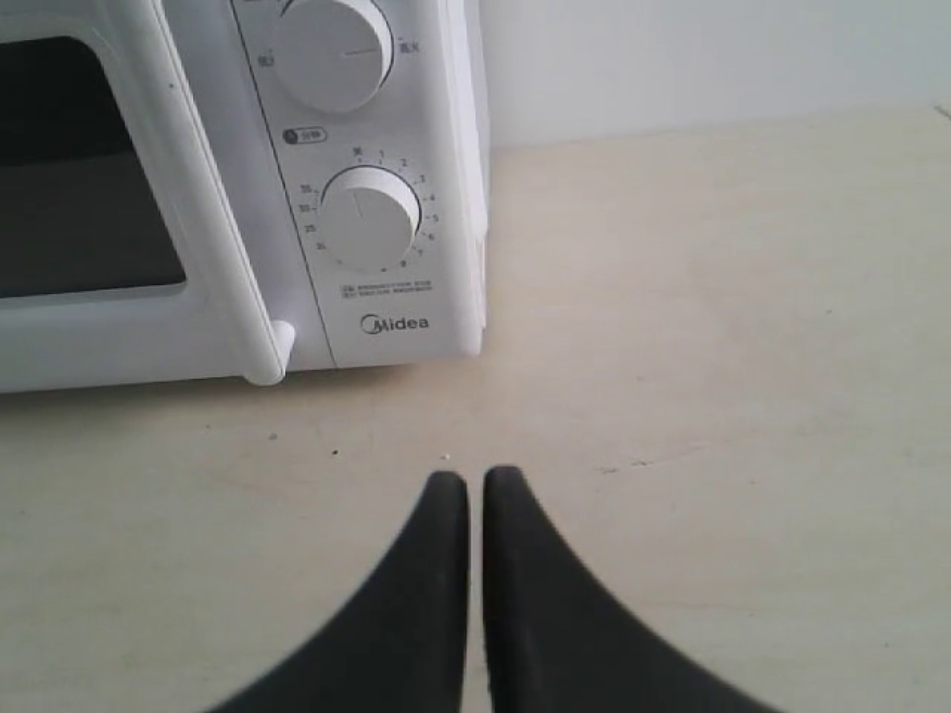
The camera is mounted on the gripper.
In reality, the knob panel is 45 millimeters wide.
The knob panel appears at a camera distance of 328 millimeters.
